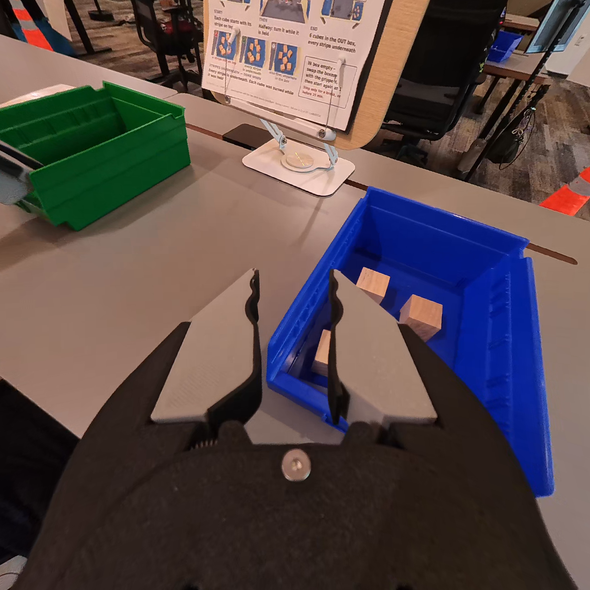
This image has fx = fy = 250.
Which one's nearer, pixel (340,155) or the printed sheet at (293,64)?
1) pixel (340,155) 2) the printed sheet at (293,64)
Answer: 2
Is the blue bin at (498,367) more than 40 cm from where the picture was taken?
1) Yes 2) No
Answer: 2
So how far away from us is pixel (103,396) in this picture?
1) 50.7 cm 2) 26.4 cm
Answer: 2
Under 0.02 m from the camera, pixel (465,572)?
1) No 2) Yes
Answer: 1
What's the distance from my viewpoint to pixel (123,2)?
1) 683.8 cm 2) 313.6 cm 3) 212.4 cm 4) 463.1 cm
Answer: 4
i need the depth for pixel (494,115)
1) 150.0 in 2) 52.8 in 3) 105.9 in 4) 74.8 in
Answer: 4
